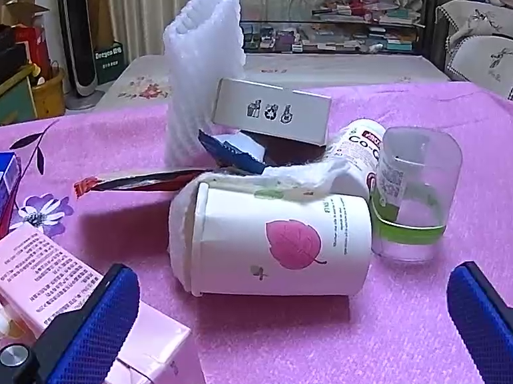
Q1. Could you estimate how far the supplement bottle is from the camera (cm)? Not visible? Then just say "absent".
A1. 26.8

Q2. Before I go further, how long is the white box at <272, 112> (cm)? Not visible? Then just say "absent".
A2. 7.1

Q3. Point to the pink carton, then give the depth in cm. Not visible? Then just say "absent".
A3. <150, 356>, 13.1 cm

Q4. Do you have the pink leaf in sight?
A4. yes

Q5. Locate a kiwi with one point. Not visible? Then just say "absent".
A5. absent

